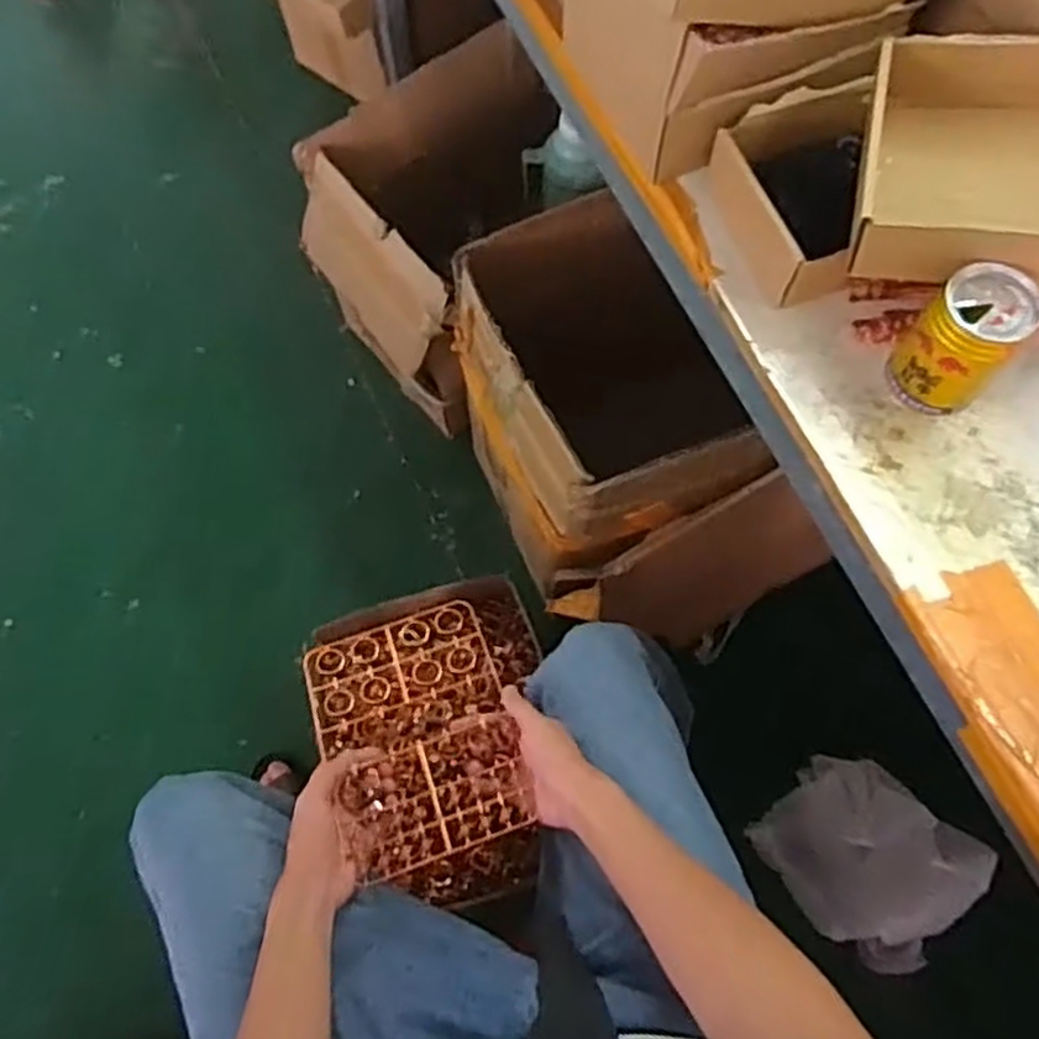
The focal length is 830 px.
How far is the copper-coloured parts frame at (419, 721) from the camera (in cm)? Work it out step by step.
Opposite edges: (448, 585), (448, 907)
Actual span ≈ 27.7 cm
Span in pixels = 907 - 585 = 322 px
Distance from the camera = focal length × actual span / span in pixels = 830 × 27.7 / 322 = 71.4 cm
